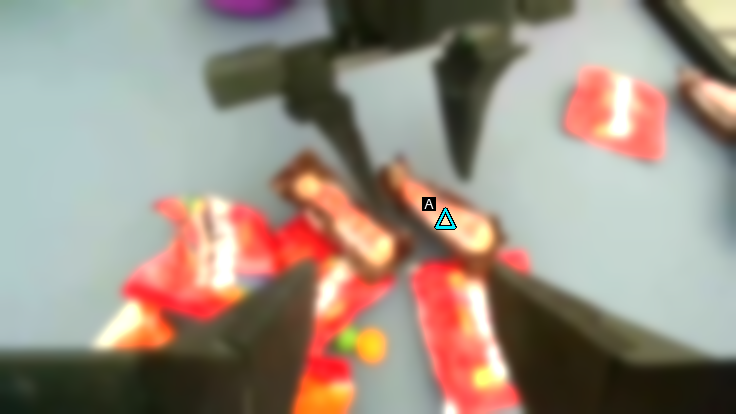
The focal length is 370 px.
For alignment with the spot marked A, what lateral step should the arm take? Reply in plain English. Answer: The TCP must translate sideways to align with the spot marked A, by 32 mm right.
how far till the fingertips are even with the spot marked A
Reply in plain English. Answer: In the gripper's forward direction, the gap from the tips to the spot marked A measures 98 mm.
